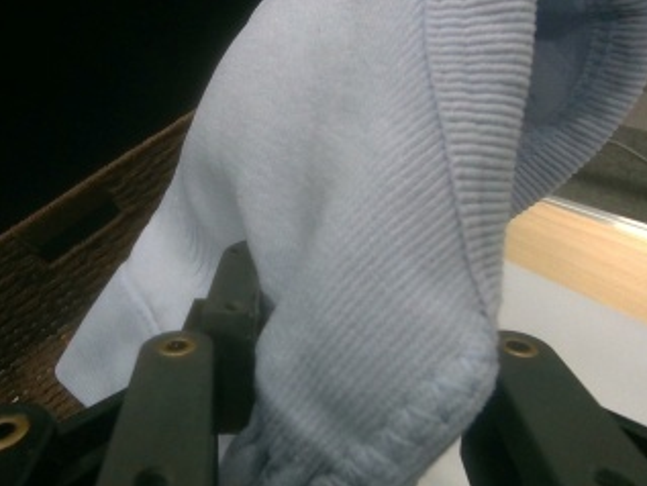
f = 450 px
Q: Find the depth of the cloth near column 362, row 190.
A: 6.8 centimeters.
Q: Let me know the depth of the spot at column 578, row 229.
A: 42.5 centimeters.
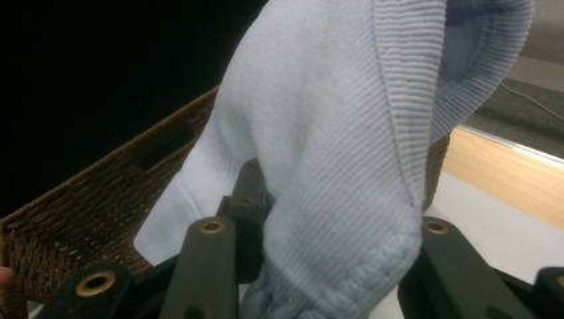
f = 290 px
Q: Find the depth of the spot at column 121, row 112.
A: 35.4 centimeters.
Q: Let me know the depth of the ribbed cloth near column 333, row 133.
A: 6.7 centimeters.
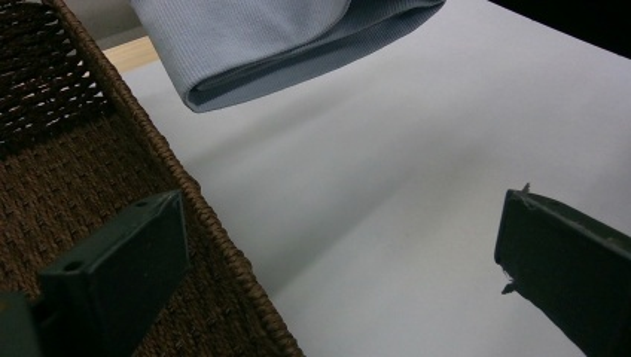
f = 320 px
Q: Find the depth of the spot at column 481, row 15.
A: 51.7 centimeters.
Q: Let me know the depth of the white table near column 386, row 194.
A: 30.5 centimeters.
